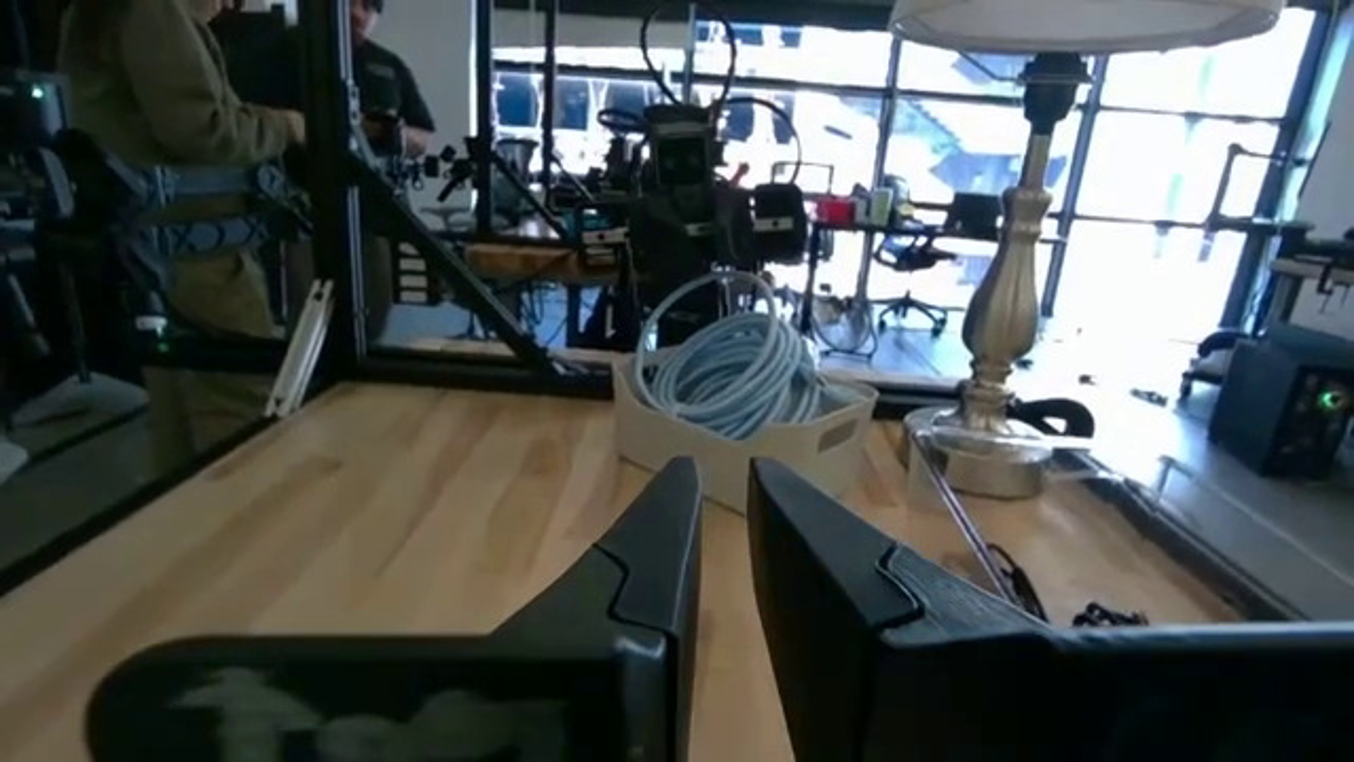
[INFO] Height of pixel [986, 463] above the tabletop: 1 in
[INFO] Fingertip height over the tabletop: 8 in
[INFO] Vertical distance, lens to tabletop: 10 in
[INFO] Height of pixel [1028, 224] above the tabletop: 9 in
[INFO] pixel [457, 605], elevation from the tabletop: 0 in
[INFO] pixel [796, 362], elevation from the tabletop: 4 in
